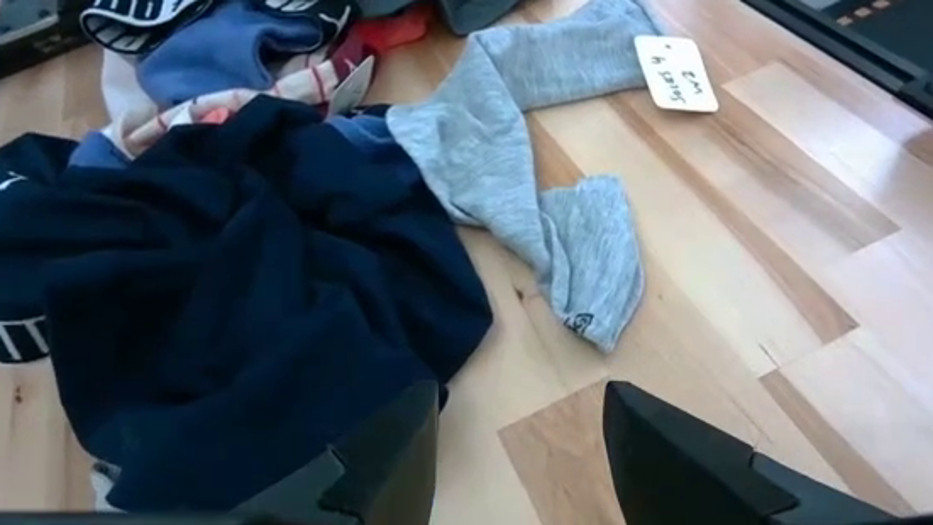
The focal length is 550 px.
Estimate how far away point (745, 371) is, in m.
0.194
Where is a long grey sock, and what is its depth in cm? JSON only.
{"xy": [530, 66], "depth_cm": 27.7}
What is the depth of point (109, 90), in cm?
34.7
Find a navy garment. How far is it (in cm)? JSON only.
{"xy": [244, 273], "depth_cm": 19.5}
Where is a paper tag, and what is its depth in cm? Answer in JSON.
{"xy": [669, 58], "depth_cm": 27.6}
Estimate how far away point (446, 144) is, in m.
0.253
